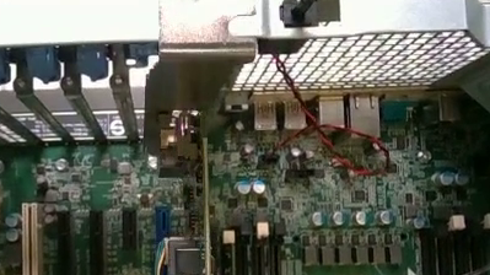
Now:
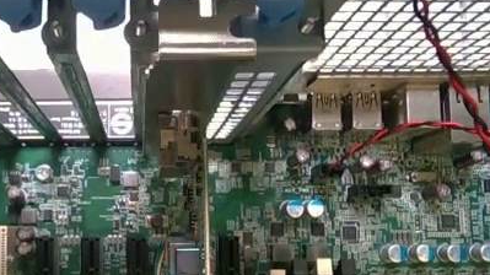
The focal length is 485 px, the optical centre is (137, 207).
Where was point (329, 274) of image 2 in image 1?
[267, 233]
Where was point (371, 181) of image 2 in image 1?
[302, 166]
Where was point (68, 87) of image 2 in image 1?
[76, 109]
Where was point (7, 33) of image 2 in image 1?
[41, 84]
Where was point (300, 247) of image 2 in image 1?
[249, 215]
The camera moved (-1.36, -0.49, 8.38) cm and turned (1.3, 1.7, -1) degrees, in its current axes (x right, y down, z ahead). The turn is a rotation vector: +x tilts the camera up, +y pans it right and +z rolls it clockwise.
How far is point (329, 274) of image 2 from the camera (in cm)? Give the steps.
Same point in image 1: (267, 233)
Lens distortion: small
With the camera's turn undone = (267, 233) rotated by (-1.3, -1.7, 1) degrees = (251, 246)
Disparity in x = 251 − 329 = -78 px
Pixels from centre = 251 − 137 = 114 px
Depth = (focal length × move right − pixels from centre × move ahead) ÷ disparity = (485 × (-1.36) − 114 × 8.38) ÷ (-78) = (-659.6 − 955.32) ÷ (-78) = -1614.92 ÷ (-78) = 20.7 cm
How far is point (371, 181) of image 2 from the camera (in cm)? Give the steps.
Same point in image 1: (302, 166)
Lens distortion: small
With the camera's turn undone = (302, 166) rotated by (-1.3, -1.7, 1) degrees = (286, 180)
Disparity in x = 286 − 371 = -85 px
Pixels from centre = 286 − 137 = 149 px
Depth = (focal length × move right − pixels from centre × move ahead) ÷ disparity = (485 × (-1.36) − 149 × 8.38) ÷ (-85) = (-659.6 − 1248.62) ÷ (-85) = -1908.22 ÷ (-85) = 22.4 cm
